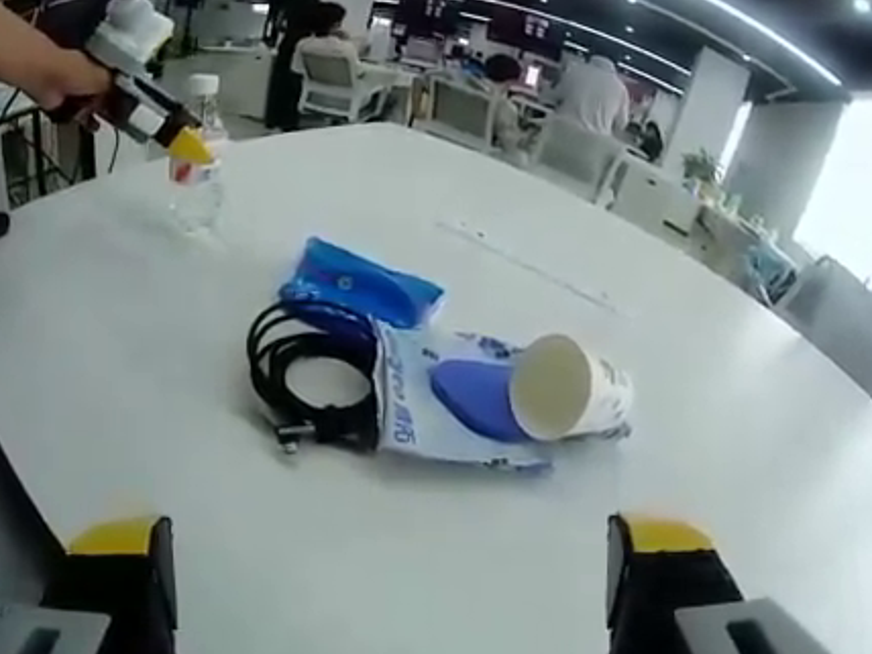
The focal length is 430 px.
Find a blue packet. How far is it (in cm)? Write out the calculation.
Pixel: (363, 288)
Endpoints: (298, 267), (431, 319)
Size in the image = sqrt((431 - 298)^2 + (319 - 267)^2) = 143 px
Physical size ≈ 12.7 cm
Distance from the camera = focal length * physical size / size in the image = 430 * 12.7 / 143 = 38.2 cm
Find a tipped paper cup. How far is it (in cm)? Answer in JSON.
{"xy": [565, 388], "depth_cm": 26.5}
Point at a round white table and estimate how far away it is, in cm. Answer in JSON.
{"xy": [402, 551], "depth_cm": 22.0}
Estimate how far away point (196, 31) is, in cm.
428.3
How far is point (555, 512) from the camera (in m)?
0.258
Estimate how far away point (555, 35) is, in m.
2.367
